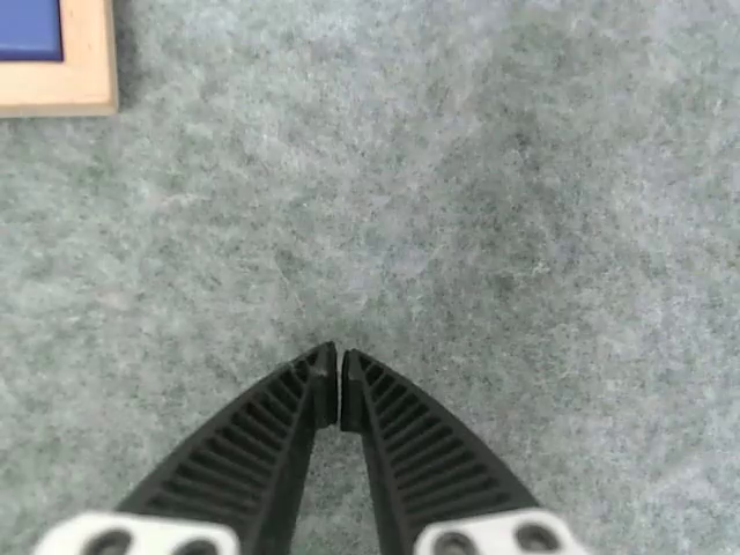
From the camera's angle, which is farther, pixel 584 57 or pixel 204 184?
pixel 584 57

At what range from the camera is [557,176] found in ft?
0.489

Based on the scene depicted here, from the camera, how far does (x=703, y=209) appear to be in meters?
0.157

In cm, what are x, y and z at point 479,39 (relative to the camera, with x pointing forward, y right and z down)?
(14.7, 2.8, -6.7)

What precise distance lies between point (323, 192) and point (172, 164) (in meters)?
0.038

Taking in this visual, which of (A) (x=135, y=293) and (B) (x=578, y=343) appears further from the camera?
(B) (x=578, y=343)

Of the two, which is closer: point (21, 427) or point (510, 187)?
point (21, 427)

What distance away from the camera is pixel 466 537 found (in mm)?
72

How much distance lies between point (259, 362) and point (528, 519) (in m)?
0.077

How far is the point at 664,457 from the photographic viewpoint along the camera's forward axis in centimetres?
14.9

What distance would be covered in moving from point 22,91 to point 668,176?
17.1 centimetres

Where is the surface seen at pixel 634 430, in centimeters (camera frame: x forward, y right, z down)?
(14.8, 7.1, 4.3)

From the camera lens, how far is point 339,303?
0.135m

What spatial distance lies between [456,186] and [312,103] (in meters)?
0.044

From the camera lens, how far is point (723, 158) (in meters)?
0.160

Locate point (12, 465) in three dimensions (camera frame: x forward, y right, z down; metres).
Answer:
(0.118, -0.084, 0.043)

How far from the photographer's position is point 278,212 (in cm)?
13.4

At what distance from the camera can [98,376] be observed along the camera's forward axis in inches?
4.85

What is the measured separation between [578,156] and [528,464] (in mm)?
88

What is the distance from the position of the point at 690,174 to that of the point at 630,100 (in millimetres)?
29

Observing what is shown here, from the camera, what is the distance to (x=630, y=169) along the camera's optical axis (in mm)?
154
